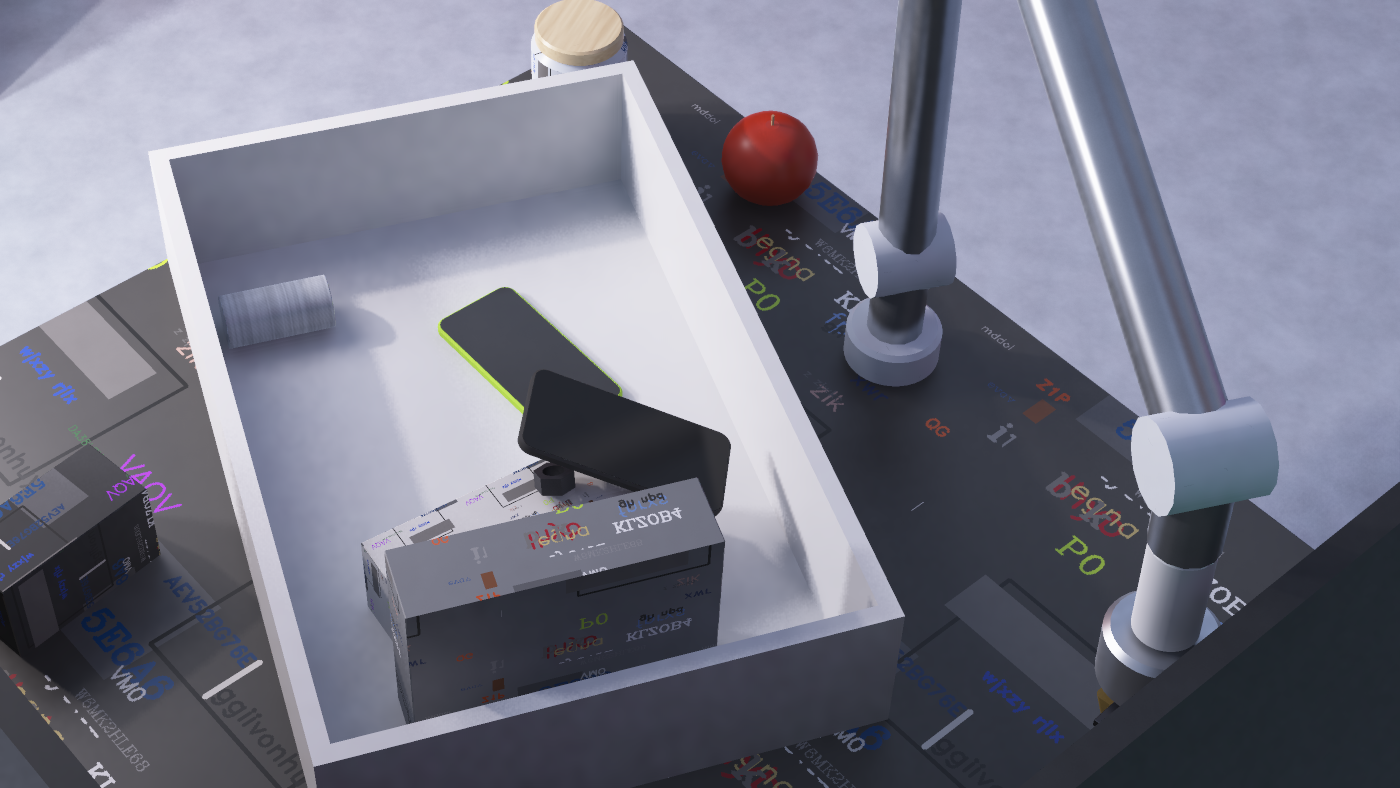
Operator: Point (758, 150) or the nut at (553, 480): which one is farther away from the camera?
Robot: point (758, 150)
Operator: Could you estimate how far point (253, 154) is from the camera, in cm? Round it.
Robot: around 188 cm
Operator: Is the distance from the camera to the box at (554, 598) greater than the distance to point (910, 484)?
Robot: no
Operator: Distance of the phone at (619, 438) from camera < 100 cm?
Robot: no
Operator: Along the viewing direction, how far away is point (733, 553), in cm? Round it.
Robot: around 176 cm
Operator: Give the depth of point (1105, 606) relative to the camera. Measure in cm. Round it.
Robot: around 174 cm
